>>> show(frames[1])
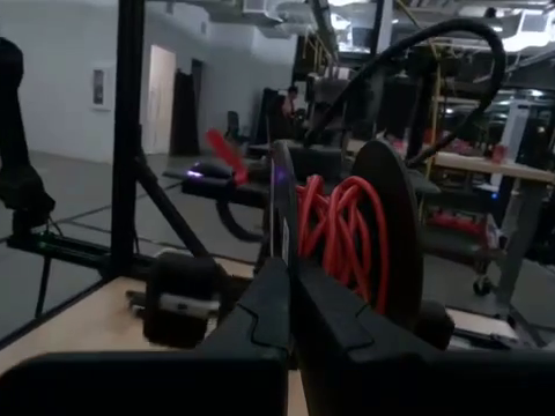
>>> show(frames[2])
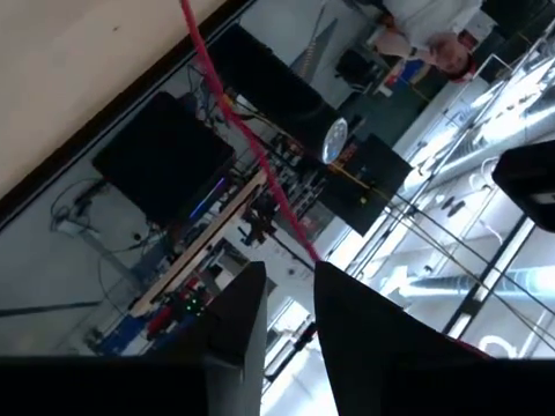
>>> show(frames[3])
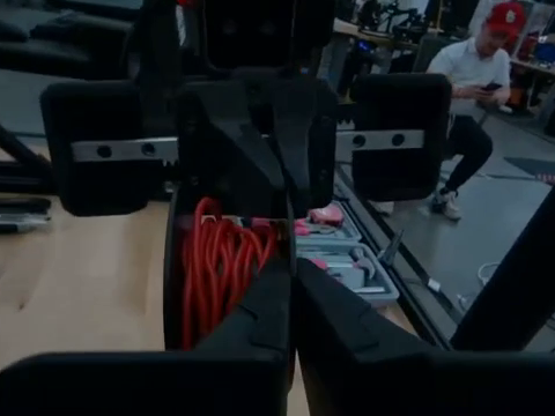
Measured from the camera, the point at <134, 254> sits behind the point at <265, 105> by 0.346 m.
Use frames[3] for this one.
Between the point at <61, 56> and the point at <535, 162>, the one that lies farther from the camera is the point at <535, 162>.
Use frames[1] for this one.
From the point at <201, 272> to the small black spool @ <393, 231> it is 0.141 m.
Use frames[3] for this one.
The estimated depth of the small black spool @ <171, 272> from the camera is 0.101 m.
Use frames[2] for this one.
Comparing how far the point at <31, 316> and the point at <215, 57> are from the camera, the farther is the point at <31, 316>.
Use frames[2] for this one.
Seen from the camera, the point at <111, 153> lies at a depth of 2.033 m.
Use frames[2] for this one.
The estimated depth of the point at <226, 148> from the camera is 2.067 m.
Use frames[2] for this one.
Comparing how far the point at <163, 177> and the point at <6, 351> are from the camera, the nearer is the point at <163, 177>.
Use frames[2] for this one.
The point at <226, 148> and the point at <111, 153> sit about 0.639 m from each other.
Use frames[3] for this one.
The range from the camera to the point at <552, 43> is 4.638 m.
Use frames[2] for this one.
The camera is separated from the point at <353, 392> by 0.073 m.
